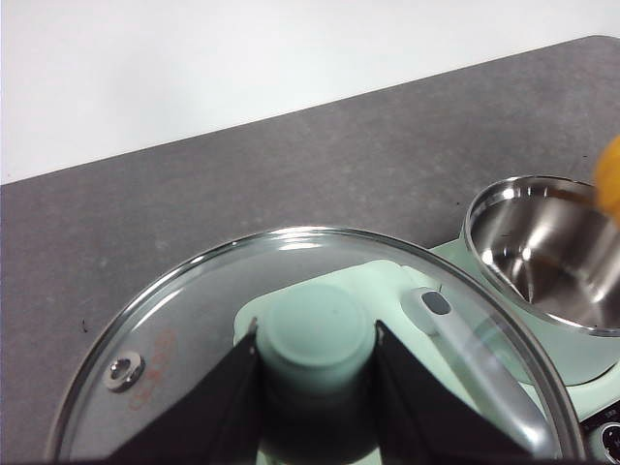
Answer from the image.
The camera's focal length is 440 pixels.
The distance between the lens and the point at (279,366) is 10 cm.
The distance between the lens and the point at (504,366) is 15 cm.
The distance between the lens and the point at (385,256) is 18 cm.
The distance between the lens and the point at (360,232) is 19 cm.
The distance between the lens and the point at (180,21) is 54 cm.
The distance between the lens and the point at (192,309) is 16 cm.
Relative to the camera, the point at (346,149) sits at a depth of 65 cm.
